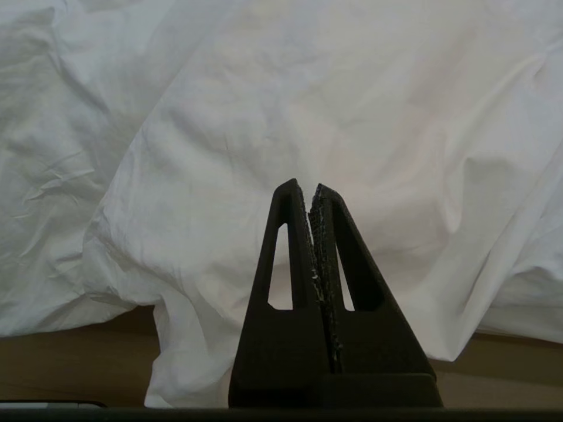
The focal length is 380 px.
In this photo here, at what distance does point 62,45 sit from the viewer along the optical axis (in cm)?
31.1

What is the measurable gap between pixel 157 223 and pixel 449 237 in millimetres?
177

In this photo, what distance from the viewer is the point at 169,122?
250mm

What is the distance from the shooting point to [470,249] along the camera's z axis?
0.813 feet

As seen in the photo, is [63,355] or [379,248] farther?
[63,355]

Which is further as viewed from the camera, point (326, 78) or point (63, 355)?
point (63, 355)

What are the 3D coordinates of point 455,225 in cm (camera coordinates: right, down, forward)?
(10.6, 0.9, 23.2)

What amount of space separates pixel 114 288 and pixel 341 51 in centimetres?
22.6

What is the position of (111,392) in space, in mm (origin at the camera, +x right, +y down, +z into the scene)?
(-312, 334, 696)

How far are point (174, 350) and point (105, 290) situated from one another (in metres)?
0.111

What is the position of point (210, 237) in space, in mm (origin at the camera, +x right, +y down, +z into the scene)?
(-38, 14, 204)

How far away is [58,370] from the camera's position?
0.722 m

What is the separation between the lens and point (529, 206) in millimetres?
241

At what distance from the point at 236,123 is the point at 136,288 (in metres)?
0.134

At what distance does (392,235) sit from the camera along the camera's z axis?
21.2 centimetres

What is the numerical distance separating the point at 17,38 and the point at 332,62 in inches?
10.84

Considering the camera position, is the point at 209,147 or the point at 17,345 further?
the point at 17,345

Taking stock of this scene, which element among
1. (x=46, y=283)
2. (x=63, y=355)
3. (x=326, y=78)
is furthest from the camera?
(x=63, y=355)

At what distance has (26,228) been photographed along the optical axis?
0.382 meters

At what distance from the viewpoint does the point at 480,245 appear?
24.6 centimetres

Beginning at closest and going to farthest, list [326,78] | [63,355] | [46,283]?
[326,78], [46,283], [63,355]

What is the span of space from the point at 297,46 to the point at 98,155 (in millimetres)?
200

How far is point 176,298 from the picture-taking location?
0.723 feet
